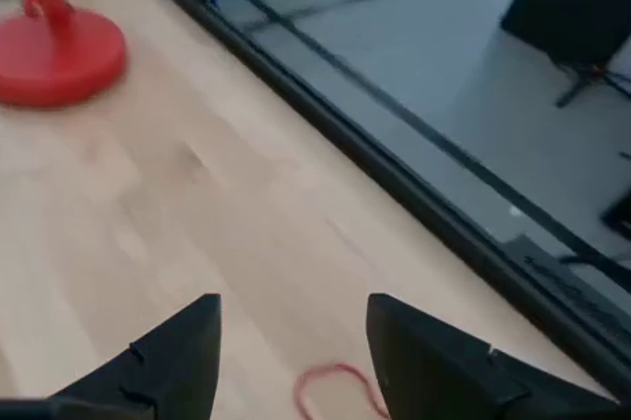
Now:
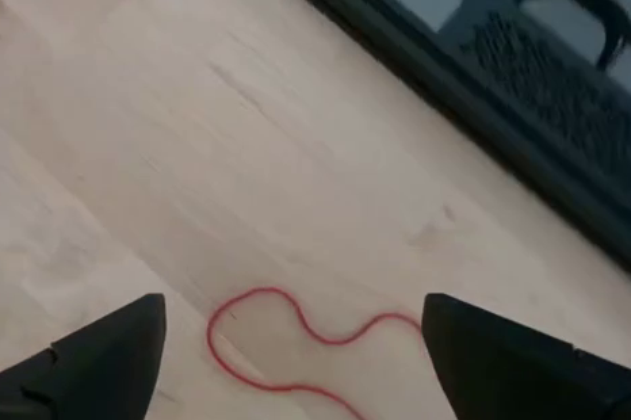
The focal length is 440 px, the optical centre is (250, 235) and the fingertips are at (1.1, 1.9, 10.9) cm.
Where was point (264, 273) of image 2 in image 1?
[344, 354]
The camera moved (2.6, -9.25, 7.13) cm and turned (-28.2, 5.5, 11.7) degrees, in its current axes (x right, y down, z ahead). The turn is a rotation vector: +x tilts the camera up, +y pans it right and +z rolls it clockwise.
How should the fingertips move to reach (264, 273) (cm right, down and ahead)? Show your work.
Same point in image 1: (344, 354)
Lens distortion: small
With the camera's turn undone = (344, 354) rotated by (28.2, -5.5, -11.7) degrees = (299, 117)
Disparity in y = 117 - 273 = -156 px
Pixels from centre = 117 - 235 = -118 px
Depth = (focal length * move down - pixels from centre * move ahead) / disparity = (440 * (-9.25) - (-118) * 7.13) / (-156) = (-4070 - (-841.34)) / (-156) = -3228.66 / (-156) = 20.7 cm
Right of the camera = (x - centre x) * depth / focal length = (264 - 250) * 20.7 / 440 = 0.7 cm
Down from the camera = (y - centre y) * depth / focal length = (273 - 235) * 20.7 / 440 = 1.8 cm
Offset = (right, down, depth) - fingertips = (0.7, 1.8, 20.7) - (1.1, 1.9, 10.9) = (-0.4, -0.1, 9.8) cm
Would the fingertips close on that exact spot? no
